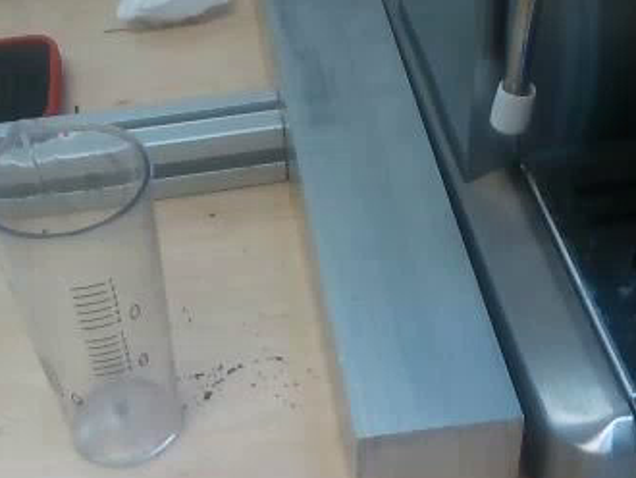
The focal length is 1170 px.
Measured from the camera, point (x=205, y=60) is 59 centimetres away.
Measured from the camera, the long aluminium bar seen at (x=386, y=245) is 41 centimetres away.
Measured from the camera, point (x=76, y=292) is 34 centimetres away.
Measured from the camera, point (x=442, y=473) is 36 centimetres away.
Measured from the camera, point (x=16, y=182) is 36 centimetres away.
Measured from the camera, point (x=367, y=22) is 52 centimetres away.
